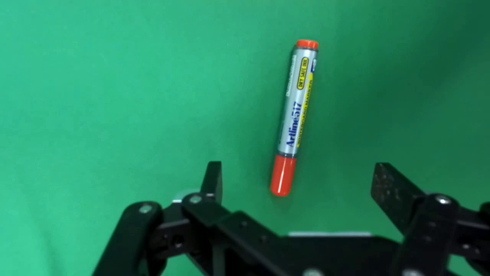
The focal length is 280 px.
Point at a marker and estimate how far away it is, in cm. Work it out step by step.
Position in the image: (303, 58)
Edge pixels: (281, 196), (307, 39)
Span in pixels = sqrt((307 - 281)**2 + (196 - 39)**2) = 159 px
Actual span ~ 12.7 cm
Depth = focal length * actual span / span in pixels = 280 * 12.7 / 159 = 22.4 cm
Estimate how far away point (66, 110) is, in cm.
23.6
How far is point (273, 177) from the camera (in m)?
0.240
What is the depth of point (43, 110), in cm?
23.6
